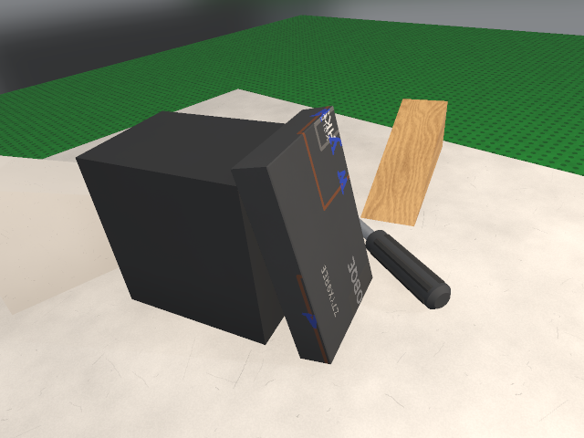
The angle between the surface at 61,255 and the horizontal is 90°.
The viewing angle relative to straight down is 56°.
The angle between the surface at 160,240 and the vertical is 0°.
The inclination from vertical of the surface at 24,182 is 64°.
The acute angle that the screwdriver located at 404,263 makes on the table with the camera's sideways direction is 65°.
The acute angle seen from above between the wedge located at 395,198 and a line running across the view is 66°.
